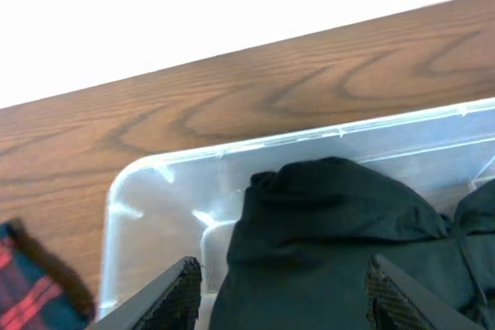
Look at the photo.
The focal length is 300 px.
Q: Lateral alignment with the plaid shirt seen at (x=24, y=301): which direction should the gripper move?
A) left B) right
A: A
Q: To put the plaid shirt seen at (x=24, y=301) where the black cloth seen at (x=332, y=214) is, should it go right or left in the photo?
A) right B) left
A: A
Q: Along the gripper's pointing axis, does a displacement of 3 inches bring the fingertips beyond the plane level with the plaid shirt seen at (x=24, y=301)?
A) No B) Yes
A: A
Q: Judging by the image, which way, down or up, should the plaid shirt seen at (x=24, y=301) go to reach the black cloth seen at (x=332, y=214)?
A) up B) down
A: A
Q: Is the gripper's fingertip position past the black cloth seen at (x=332, y=214) after moving 3 inches forward?
A) No B) Yes
A: A
